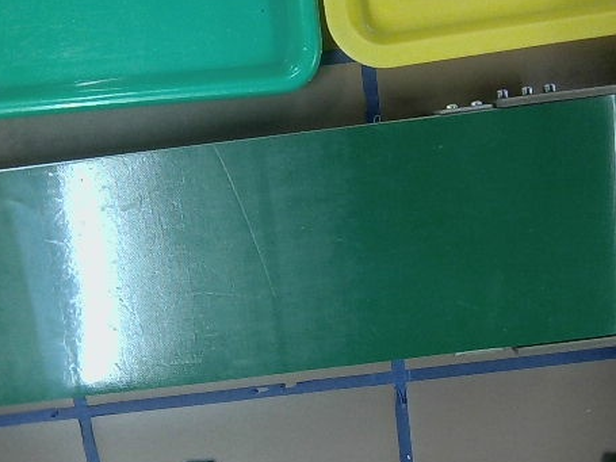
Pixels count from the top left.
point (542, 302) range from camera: 38.2 cm.
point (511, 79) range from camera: 42.5 cm.
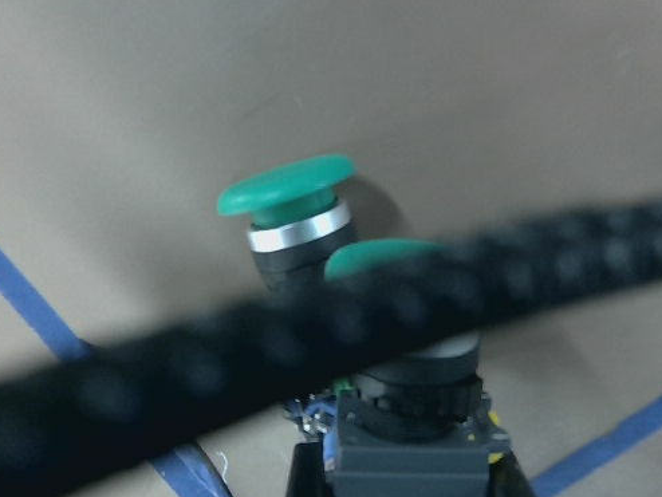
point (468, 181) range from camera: 19.4 cm.
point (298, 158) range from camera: 19.5 cm.
